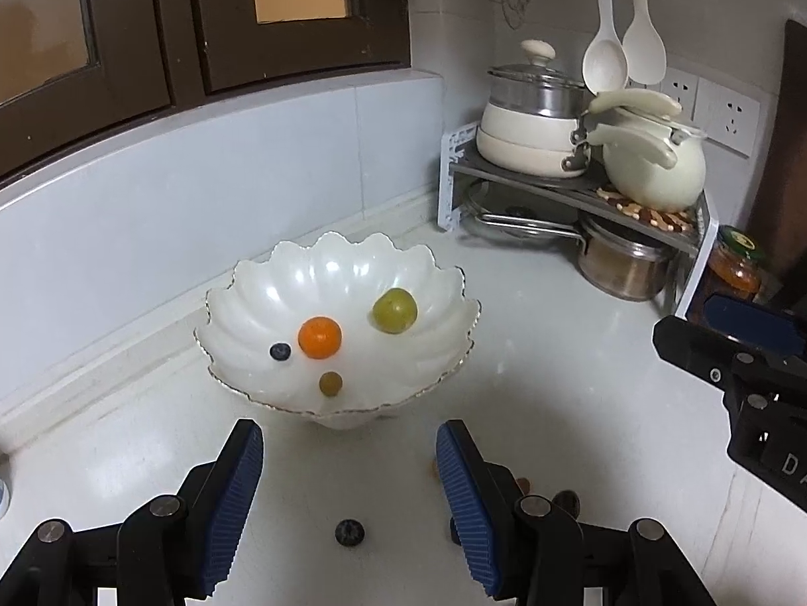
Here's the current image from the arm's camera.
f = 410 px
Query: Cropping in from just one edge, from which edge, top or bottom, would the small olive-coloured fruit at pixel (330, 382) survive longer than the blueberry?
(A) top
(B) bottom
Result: B
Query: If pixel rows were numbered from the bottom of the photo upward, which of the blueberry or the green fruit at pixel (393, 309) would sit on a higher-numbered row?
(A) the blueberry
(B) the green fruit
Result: B
